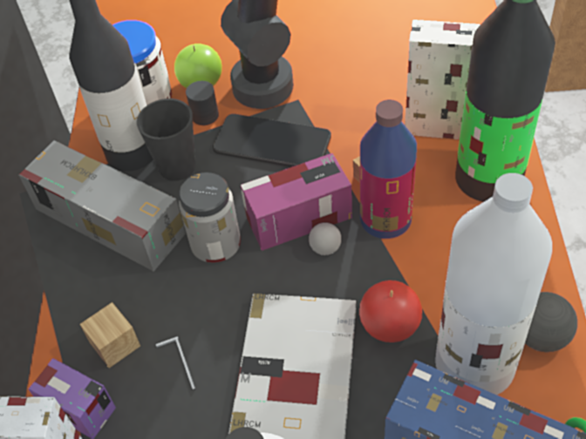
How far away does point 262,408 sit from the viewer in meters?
0.914

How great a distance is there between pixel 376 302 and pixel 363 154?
0.170 m

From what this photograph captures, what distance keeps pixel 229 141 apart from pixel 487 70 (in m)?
0.394

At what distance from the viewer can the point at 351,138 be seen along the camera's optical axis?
3.850 feet

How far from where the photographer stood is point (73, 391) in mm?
898

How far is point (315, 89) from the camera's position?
1.237m

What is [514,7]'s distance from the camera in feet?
2.881

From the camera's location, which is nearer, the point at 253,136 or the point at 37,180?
the point at 37,180

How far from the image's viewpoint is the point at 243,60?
1.178m

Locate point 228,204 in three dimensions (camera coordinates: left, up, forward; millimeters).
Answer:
(76, 18, 997)

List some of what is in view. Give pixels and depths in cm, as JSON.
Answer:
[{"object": "bottle", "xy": [387, 173], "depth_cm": 96.3}, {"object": "phone", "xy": [270, 140], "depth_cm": 116.8}, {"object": "cube", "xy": [110, 334], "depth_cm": 95.3}, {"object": "box", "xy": [438, 77], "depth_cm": 107.5}]

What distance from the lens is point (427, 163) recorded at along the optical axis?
1.136m

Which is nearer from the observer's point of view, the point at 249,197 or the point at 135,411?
the point at 135,411

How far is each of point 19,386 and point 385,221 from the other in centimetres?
87.0

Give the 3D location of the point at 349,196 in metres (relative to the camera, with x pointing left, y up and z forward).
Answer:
(-0.070, 0.029, 1.049)

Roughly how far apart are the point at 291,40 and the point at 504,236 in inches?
26.71

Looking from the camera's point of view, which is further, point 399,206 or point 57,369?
point 399,206

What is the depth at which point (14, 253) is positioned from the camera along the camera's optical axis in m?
1.575
